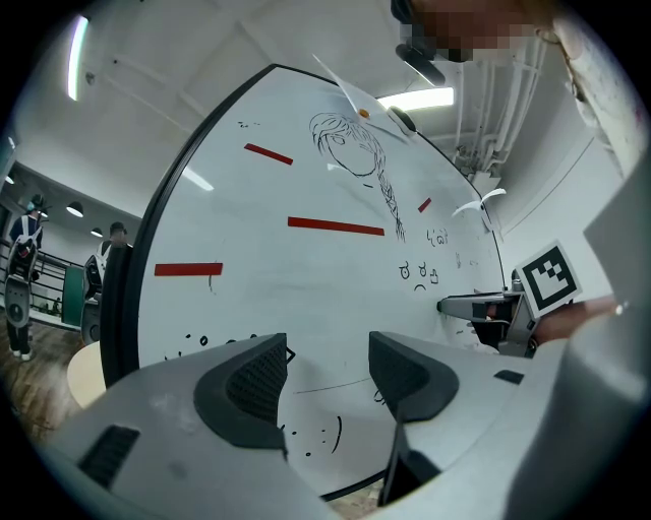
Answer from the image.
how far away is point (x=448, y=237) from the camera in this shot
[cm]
Estimated at 29.0 cm.

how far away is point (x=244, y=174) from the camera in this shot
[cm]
Estimated at 14.4 cm.

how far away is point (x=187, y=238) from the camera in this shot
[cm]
Estimated at 10.9 cm.

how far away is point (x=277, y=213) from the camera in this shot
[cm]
Estimated at 14.9 cm.

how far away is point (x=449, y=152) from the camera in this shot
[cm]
Estimated at 187.1 cm.

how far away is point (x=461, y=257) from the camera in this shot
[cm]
Estimated at 30.1 cm.

